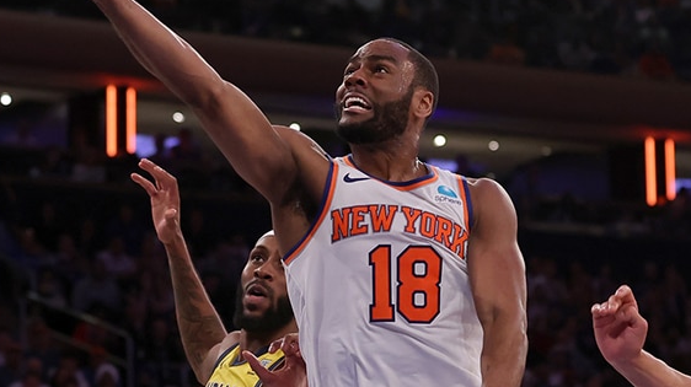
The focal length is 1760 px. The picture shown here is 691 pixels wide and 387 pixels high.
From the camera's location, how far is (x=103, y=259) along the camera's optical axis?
53.9ft

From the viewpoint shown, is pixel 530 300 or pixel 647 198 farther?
pixel 647 198

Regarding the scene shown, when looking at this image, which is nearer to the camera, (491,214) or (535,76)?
(491,214)

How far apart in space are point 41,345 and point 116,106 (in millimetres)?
4735

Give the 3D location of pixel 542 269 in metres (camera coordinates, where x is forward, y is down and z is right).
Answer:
(18.43, 0.80, 2.07)

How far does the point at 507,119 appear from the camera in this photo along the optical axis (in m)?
20.1

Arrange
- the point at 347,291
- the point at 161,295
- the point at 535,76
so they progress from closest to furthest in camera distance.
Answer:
the point at 347,291 < the point at 161,295 < the point at 535,76

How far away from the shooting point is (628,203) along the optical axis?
20.5m

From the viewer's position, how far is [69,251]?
1642 cm

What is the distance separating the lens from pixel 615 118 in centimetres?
2012

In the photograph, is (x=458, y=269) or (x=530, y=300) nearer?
(x=458, y=269)

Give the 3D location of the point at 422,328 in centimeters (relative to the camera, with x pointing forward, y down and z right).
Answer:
(460, 35, 20)

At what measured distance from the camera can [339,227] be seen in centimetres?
464

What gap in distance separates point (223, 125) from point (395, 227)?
55cm

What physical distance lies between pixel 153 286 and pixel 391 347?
11902mm

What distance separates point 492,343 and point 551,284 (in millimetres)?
13571

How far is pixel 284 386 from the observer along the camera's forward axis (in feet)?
16.9

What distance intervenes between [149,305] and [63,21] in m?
3.41

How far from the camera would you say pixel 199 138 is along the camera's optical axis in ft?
71.5

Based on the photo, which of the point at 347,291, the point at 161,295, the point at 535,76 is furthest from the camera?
the point at 535,76

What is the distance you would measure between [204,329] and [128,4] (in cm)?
236

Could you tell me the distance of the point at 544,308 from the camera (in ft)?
58.4

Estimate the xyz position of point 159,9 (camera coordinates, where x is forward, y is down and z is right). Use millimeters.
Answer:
(17442, -1806, -1818)
